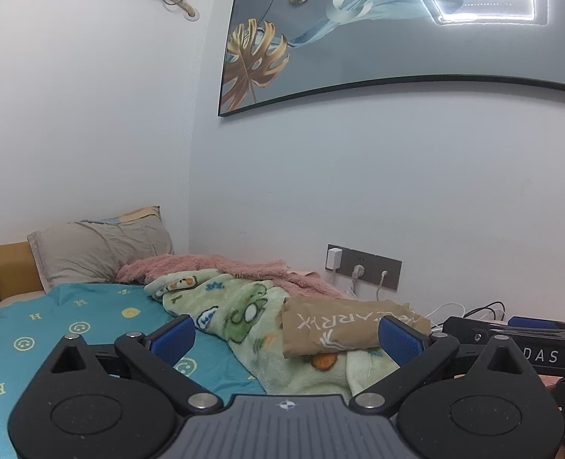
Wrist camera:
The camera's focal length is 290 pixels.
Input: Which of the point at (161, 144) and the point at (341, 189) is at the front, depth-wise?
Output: the point at (341, 189)
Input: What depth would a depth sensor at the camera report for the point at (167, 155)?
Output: 1.46m
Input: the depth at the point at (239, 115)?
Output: 1.23m
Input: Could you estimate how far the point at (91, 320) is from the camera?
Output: 0.74m
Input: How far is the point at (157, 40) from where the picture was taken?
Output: 1.25m
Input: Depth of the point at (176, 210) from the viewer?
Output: 1.55m
